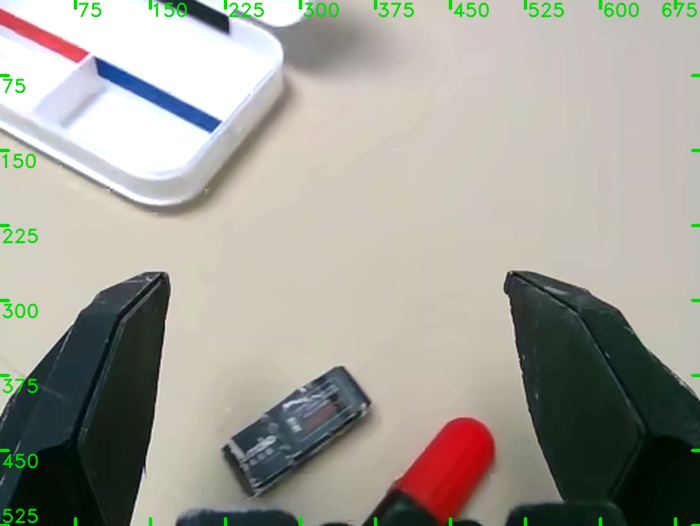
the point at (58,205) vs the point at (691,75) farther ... point at (691,75)
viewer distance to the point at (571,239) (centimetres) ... 22.8
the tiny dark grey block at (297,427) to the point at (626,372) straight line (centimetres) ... 9.7
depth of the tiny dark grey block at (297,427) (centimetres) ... 16.3
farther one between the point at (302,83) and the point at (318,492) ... point at (302,83)
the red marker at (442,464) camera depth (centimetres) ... 17.0
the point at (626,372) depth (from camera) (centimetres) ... 8.8
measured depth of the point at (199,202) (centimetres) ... 20.8
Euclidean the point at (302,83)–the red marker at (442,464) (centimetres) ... 16.0
